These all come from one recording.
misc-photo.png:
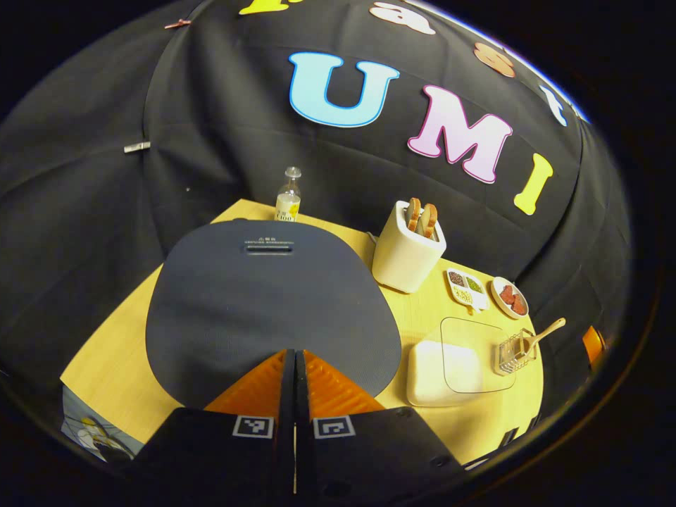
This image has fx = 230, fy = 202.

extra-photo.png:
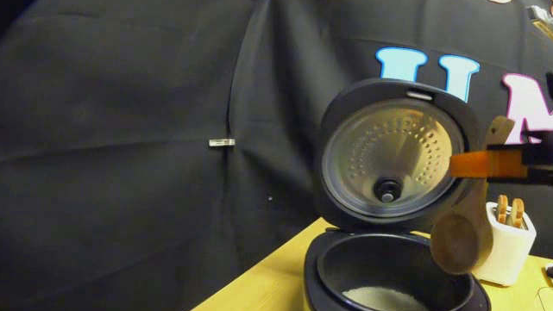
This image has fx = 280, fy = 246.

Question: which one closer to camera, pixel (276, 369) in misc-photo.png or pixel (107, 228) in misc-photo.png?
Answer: pixel (276, 369) in misc-photo.png

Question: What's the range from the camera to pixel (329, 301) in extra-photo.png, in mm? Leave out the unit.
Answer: 239

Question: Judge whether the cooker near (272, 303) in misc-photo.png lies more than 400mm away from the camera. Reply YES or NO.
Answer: NO

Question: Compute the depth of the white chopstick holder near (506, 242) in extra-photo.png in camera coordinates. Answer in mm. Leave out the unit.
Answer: 385

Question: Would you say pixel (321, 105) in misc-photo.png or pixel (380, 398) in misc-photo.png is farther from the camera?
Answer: pixel (321, 105) in misc-photo.png

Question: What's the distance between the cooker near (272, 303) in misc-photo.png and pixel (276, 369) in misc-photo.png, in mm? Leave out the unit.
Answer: 69

